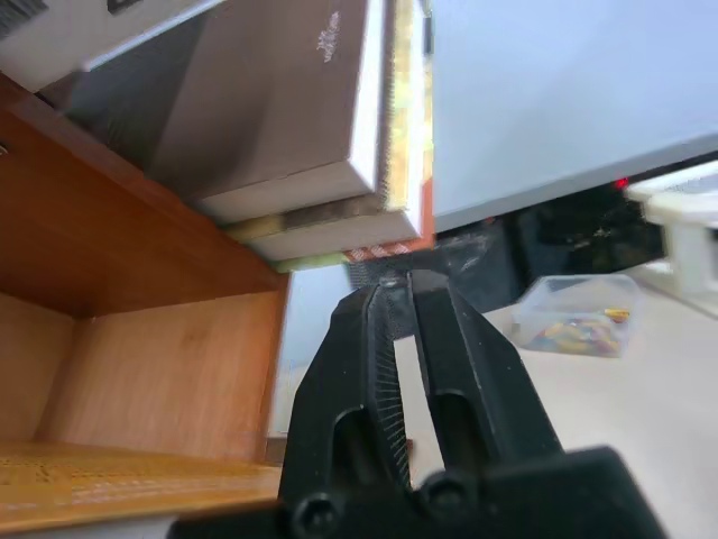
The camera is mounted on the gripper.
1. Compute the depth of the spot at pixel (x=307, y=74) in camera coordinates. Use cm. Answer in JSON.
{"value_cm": 22.8}
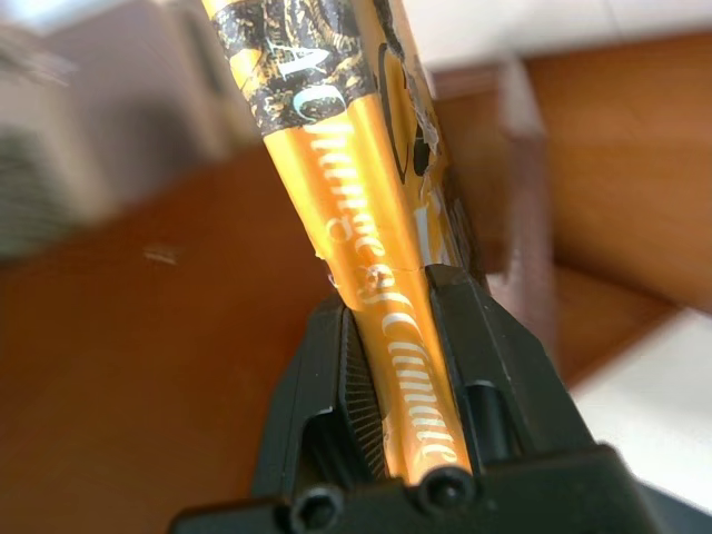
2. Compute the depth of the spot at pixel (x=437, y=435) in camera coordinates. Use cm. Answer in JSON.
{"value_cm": 9.0}
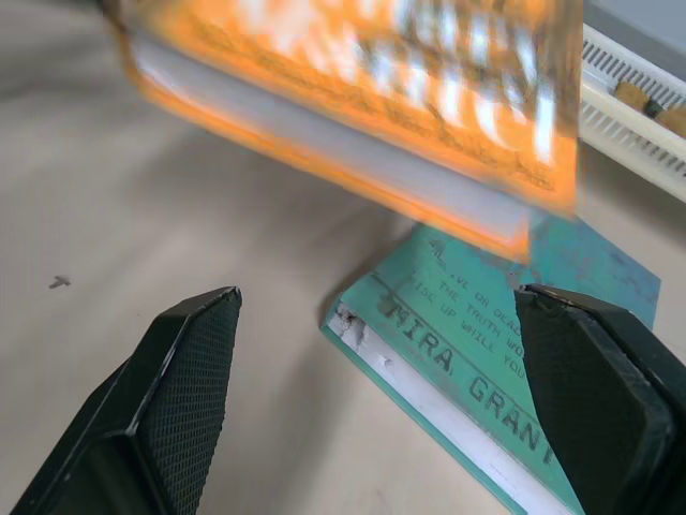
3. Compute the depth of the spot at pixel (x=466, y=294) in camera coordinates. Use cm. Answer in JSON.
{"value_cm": 21.2}
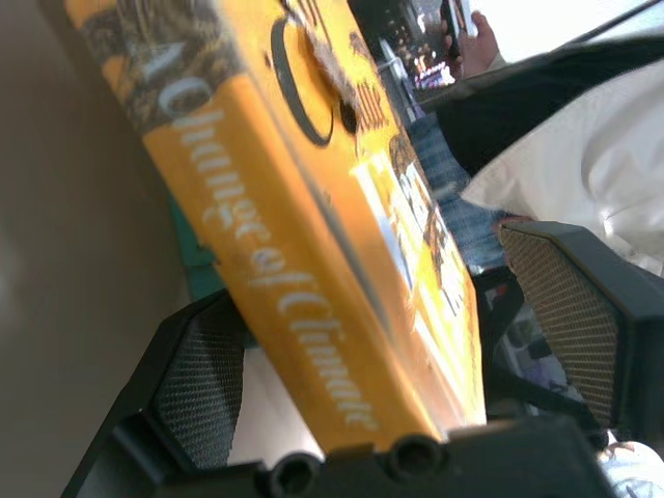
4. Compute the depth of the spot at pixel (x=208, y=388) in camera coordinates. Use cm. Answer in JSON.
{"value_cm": 7.7}
